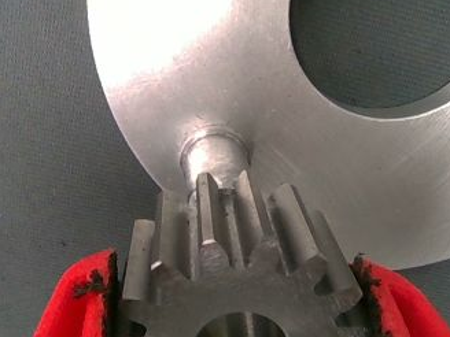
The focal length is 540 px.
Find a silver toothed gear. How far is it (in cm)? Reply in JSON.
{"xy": [242, 292], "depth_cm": 7.8}
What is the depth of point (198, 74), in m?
0.124
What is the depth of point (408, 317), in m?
0.076
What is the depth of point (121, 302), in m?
0.080
